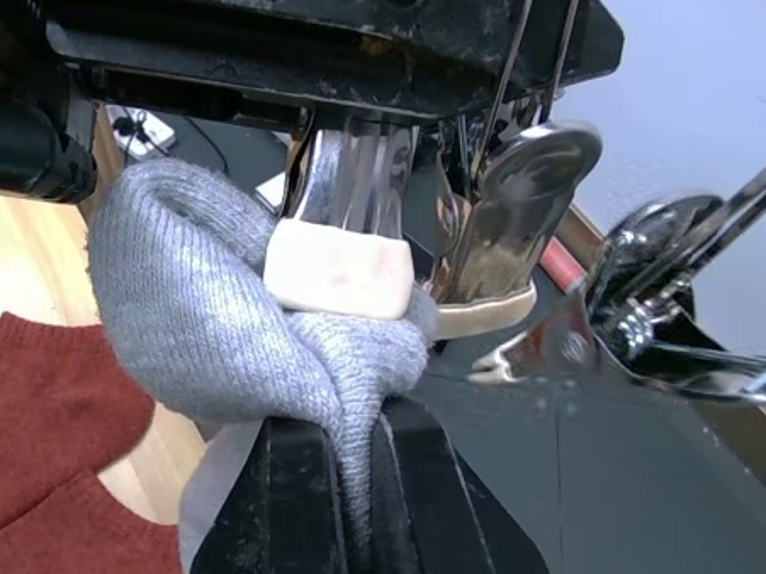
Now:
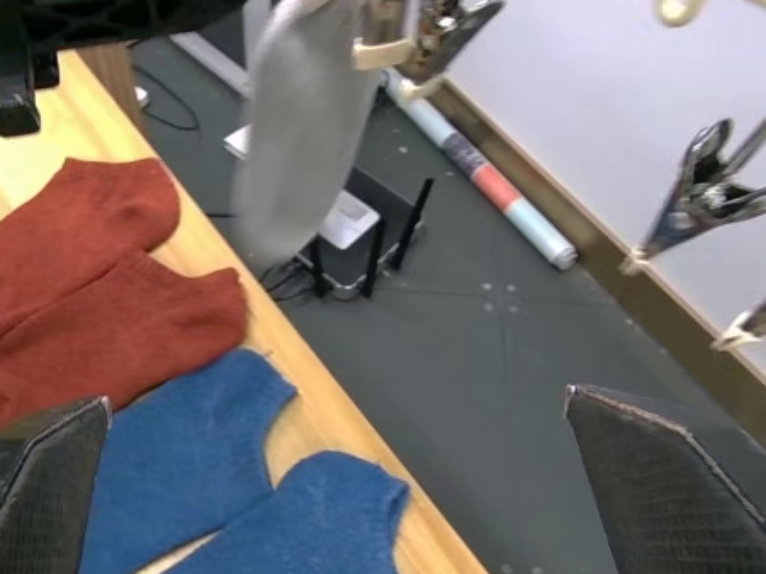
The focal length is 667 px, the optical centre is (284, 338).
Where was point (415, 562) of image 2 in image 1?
out of view
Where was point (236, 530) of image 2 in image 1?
out of view
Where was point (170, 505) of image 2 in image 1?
out of view
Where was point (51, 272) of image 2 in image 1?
out of view
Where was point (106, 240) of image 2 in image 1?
[41, 450]
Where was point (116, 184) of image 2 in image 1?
[66, 359]
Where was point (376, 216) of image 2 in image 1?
hidden
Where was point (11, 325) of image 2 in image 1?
out of view
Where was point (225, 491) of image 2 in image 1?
out of view
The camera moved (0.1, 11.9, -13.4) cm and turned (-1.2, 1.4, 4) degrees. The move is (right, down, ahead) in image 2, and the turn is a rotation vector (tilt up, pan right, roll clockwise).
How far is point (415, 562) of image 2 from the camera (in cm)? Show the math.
Match in image 1: out of view, so can't triangulate
Depth by eye ≈ 34.6 cm
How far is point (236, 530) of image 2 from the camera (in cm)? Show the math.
Match in image 1: out of view, so can't triangulate
Depth by eye ≈ 34.8 cm
